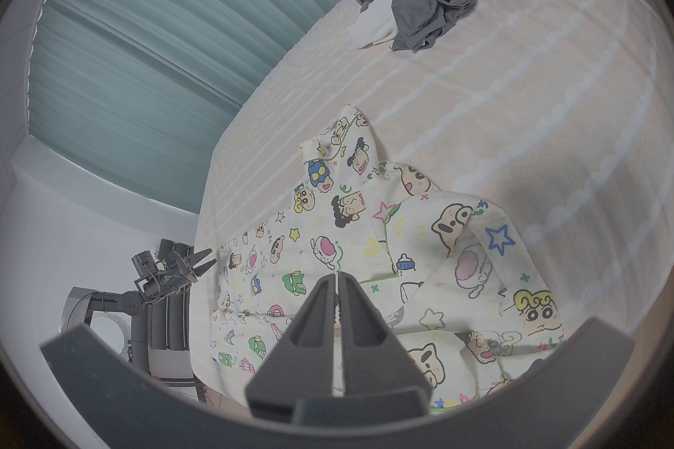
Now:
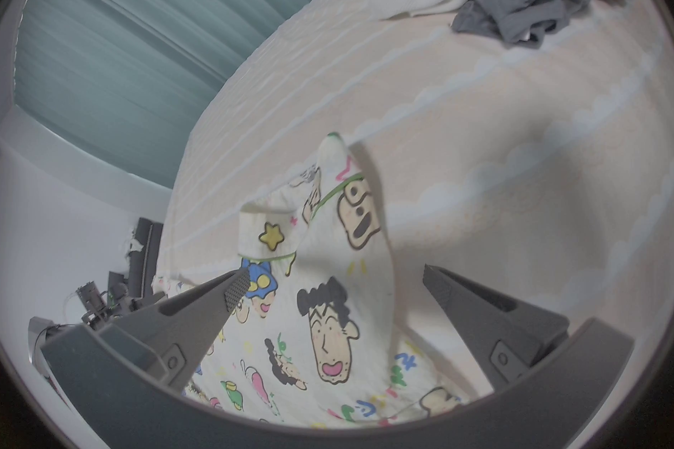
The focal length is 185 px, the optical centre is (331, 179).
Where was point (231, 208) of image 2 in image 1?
[280, 169]
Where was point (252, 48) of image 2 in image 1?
[261, 76]
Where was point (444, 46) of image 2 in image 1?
[387, 59]
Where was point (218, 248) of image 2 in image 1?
[273, 194]
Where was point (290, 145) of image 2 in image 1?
[317, 122]
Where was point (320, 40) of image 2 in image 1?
[323, 65]
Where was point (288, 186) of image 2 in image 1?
[320, 135]
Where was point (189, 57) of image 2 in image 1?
[206, 88]
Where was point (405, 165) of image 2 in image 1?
[371, 109]
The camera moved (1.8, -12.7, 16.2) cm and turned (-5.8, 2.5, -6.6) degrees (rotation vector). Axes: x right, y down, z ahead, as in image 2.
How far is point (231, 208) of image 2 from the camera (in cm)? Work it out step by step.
In image 1: (280, 169)
Lens distortion: too large to triangulate
Estimated depth ≈ 25.4 cm
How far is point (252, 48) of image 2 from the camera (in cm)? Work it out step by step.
In image 1: (261, 76)
Lens distortion: too large to triangulate
Estimated depth ≈ 100.3 cm
